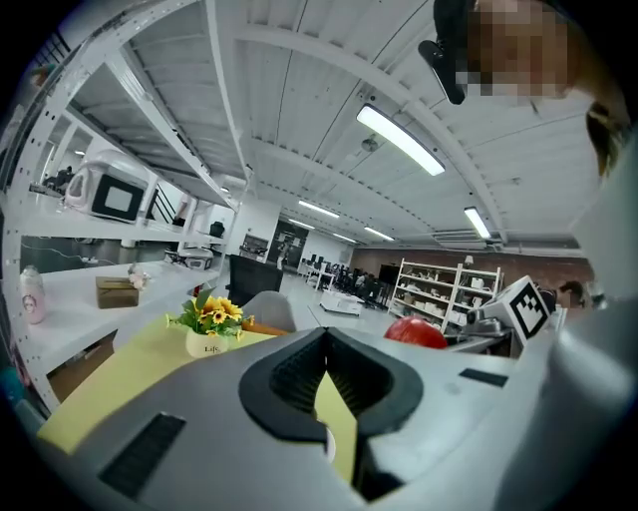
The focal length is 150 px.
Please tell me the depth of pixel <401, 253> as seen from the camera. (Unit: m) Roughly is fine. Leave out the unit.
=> 5.1
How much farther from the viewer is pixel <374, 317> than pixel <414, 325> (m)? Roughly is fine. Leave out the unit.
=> 3.6
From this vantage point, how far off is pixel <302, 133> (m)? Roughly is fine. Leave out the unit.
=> 2.0
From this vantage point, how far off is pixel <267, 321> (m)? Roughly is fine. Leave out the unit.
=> 1.0
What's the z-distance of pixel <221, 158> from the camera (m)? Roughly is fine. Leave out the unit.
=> 1.3
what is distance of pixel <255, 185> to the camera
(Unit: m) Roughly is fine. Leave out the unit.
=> 4.2
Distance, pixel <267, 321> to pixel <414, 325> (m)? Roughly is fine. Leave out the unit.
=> 1.1
